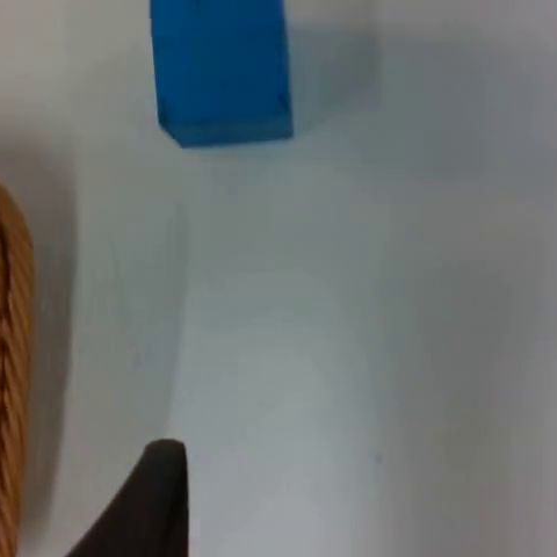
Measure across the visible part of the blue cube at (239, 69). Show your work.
True span ≈ 5.0 cm
Endpoints: (155, 75), (288, 66)
Apparent span = sqrt((288 - 155)^2 + (75 - 66)^2) = 133 px
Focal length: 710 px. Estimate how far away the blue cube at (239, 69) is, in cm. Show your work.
Distance = focal length * true span / apparent span = 710 * 5.0 / 133 = 26.7 cm
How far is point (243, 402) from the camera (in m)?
0.31
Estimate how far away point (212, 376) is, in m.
0.31
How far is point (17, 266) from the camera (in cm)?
25.8
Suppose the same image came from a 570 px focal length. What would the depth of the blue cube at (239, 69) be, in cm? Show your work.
Distance = focal length * true span / apparent span = 570 * 5.0 / 133 = 21.4 cm
